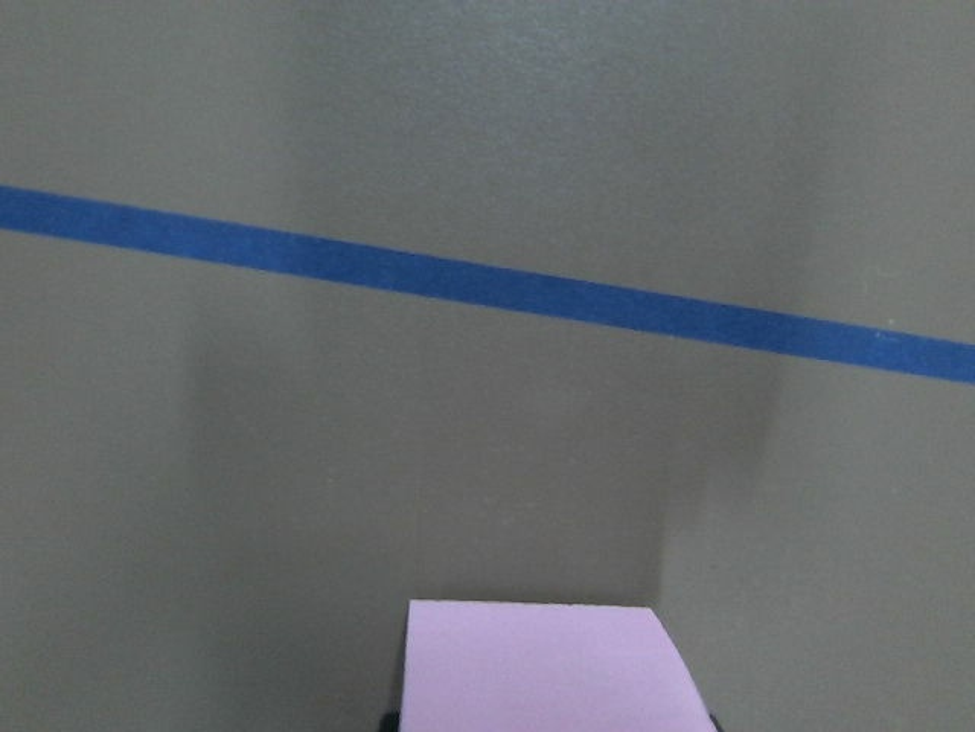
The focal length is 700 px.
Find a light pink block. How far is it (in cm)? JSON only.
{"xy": [492, 667], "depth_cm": 15.2}
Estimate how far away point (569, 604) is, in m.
0.182
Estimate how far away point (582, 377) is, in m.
0.177
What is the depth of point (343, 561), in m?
0.179
